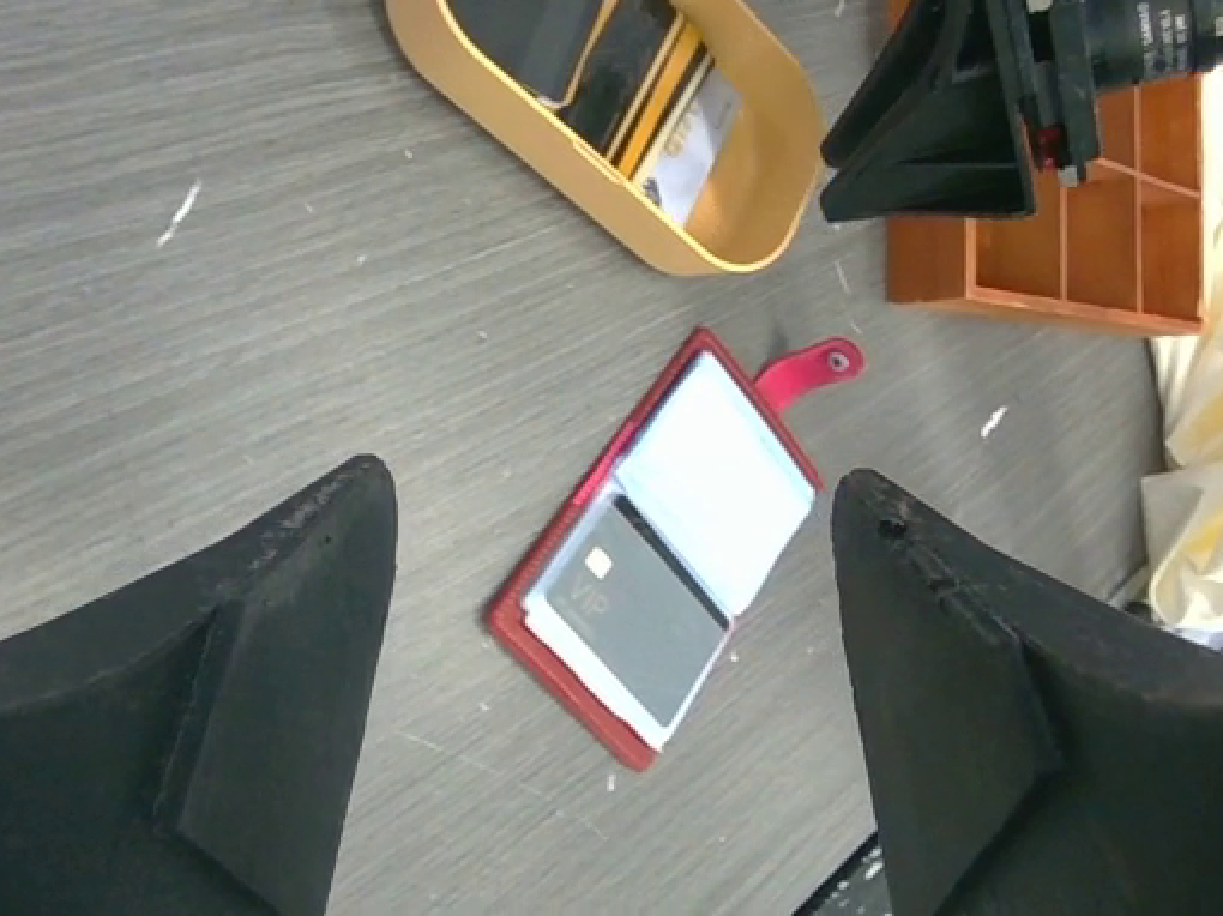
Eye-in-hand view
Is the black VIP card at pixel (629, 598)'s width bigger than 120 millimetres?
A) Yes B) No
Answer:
B)
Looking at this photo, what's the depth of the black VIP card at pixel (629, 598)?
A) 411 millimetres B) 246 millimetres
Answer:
A)
